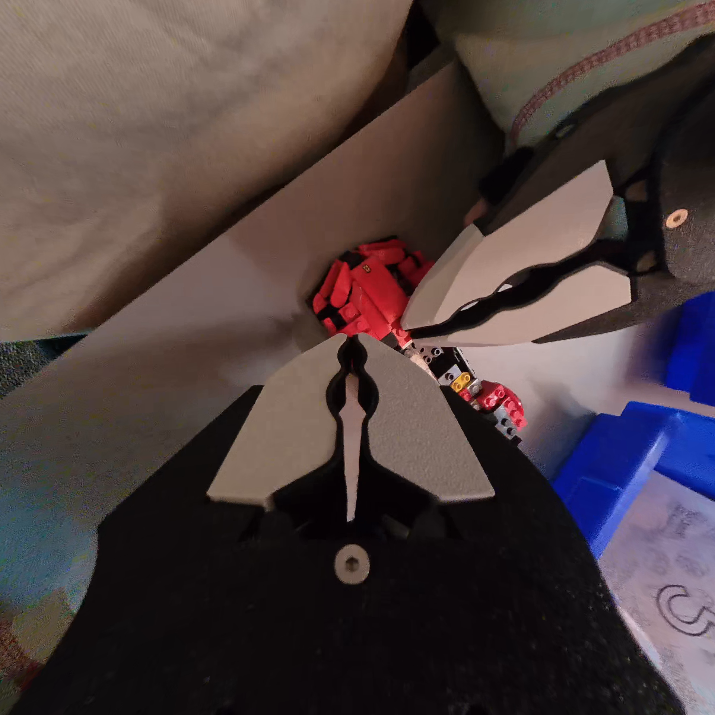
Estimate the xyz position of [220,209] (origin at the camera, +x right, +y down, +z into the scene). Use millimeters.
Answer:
(-73, -79, 160)

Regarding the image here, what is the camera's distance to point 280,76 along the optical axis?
141mm

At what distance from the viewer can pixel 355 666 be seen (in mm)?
40

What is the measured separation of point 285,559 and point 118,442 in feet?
0.46

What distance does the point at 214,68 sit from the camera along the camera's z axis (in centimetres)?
11.9

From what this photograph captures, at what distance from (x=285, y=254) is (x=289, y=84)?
8.0cm

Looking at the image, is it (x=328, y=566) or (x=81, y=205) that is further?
(x=81, y=205)

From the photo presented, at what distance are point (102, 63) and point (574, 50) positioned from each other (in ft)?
0.57

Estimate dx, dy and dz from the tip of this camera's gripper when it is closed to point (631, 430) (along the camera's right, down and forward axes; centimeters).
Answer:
(18.6, 5.8, 5.7)

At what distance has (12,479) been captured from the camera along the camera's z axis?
135mm

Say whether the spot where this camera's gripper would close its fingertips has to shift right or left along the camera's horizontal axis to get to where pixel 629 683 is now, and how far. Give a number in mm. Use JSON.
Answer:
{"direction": "right", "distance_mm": 39}

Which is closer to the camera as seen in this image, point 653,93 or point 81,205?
point 653,93

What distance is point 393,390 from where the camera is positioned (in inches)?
3.70

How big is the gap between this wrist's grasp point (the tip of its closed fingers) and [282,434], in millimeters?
74

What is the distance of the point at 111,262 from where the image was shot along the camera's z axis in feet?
0.47

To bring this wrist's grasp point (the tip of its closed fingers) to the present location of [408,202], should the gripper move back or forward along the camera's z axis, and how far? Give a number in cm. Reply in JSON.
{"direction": "forward", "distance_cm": 3.1}

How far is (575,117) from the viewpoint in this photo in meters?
0.10

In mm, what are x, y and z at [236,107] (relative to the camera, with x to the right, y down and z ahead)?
(-56, -115, 138)

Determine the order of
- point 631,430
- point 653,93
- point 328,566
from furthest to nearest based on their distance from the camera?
point 631,430
point 653,93
point 328,566

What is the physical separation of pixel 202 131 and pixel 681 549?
411mm

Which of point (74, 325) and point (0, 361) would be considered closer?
point (74, 325)

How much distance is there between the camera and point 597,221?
0.11 meters

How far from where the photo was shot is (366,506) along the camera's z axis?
0.613 feet

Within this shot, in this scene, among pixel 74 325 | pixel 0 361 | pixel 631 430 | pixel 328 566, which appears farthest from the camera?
pixel 0 361

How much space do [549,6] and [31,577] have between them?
344 mm

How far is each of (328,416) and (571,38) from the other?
180 millimetres

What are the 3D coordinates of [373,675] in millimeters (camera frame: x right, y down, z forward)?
(2, 42, 39)
